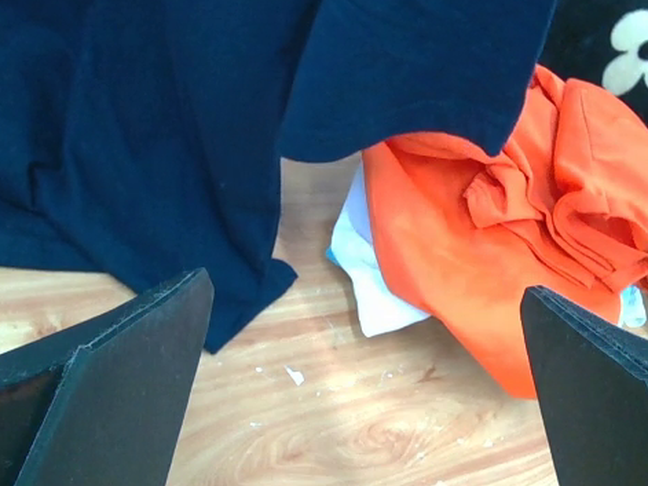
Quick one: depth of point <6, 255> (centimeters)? 38.2 centimeters.
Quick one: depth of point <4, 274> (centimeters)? 38.0 centimeters.
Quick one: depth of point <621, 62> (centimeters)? 56.8 centimeters.
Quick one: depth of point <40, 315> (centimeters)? 37.3 centimeters.
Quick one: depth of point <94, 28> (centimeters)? 38.0 centimeters.
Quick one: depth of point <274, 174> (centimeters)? 36.5 centimeters.
